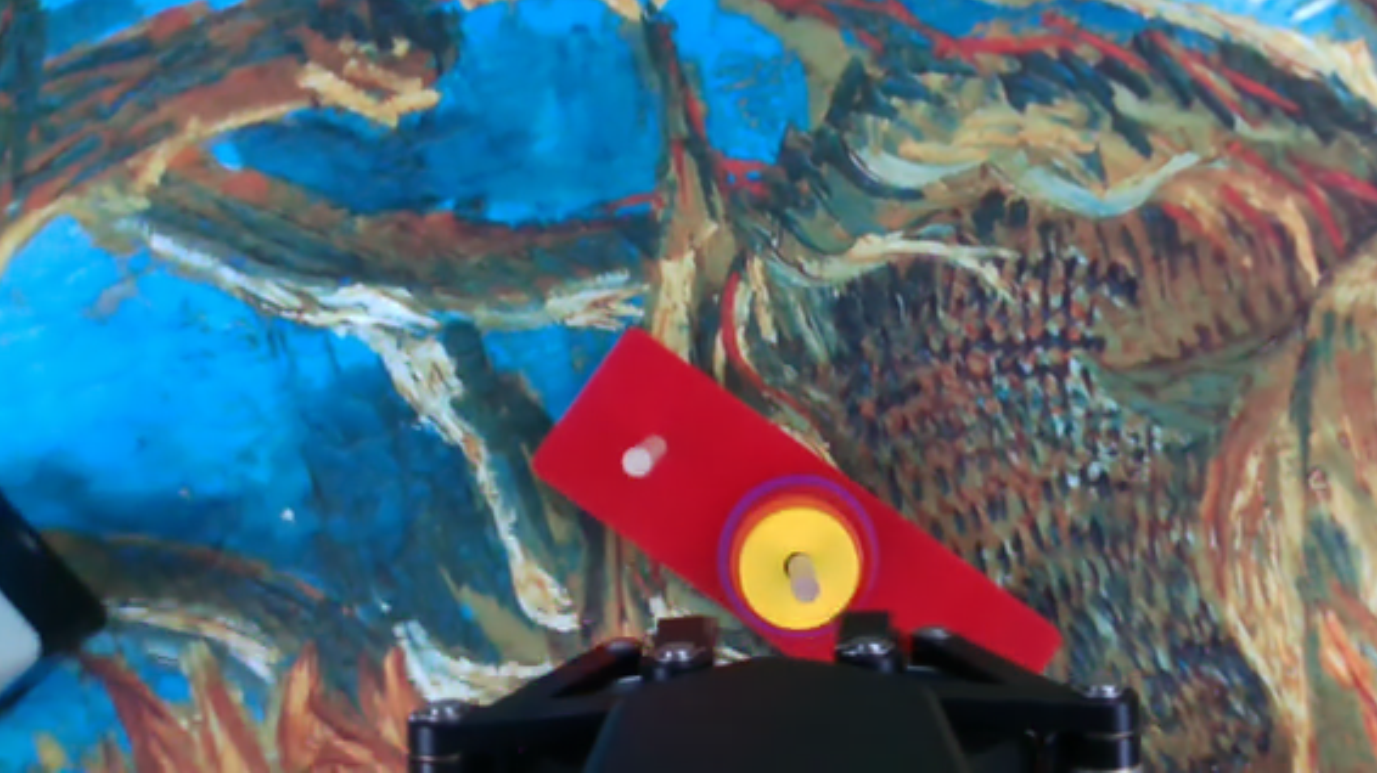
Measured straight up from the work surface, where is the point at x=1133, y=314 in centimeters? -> Approximately 0.0 cm.
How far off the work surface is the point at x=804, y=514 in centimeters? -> Approximately 4.1 cm.
